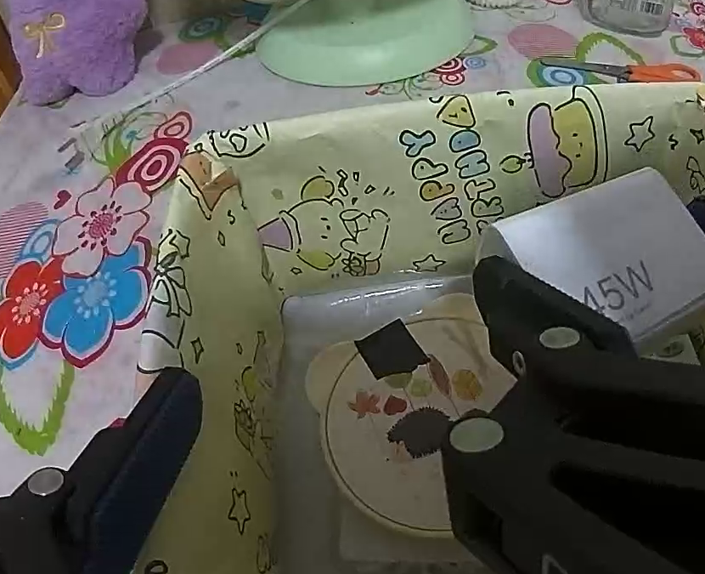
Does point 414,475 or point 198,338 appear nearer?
point 198,338

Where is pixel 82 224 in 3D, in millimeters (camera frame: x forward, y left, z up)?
(291, 167, 35)

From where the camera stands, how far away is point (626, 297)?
0.11 m

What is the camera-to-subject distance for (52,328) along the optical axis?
248 mm

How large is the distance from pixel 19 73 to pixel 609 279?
0.56 metres

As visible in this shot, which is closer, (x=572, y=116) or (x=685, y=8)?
(x=572, y=116)

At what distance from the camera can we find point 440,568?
152 mm

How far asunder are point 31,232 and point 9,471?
159 millimetres

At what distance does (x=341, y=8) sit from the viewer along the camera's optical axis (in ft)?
1.13

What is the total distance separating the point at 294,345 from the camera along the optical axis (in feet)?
0.71

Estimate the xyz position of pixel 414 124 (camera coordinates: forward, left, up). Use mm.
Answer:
(160, -19, 52)

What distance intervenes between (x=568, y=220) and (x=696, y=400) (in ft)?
0.22

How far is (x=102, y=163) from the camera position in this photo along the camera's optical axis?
1.050ft

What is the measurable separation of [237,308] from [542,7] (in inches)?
14.74

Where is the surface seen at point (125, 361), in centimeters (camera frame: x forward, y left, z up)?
(23.2, 10.8, -3.7)

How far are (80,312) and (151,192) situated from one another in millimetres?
87

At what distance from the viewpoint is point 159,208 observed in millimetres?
287

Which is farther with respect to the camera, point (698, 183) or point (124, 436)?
point (698, 183)

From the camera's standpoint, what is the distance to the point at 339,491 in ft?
0.59

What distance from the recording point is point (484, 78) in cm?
32.1

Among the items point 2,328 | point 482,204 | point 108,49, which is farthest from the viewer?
point 108,49

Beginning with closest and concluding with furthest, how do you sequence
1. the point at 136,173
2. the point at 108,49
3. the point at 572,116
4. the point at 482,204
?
the point at 572,116, the point at 482,204, the point at 136,173, the point at 108,49

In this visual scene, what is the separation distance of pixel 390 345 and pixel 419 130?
0.257 feet
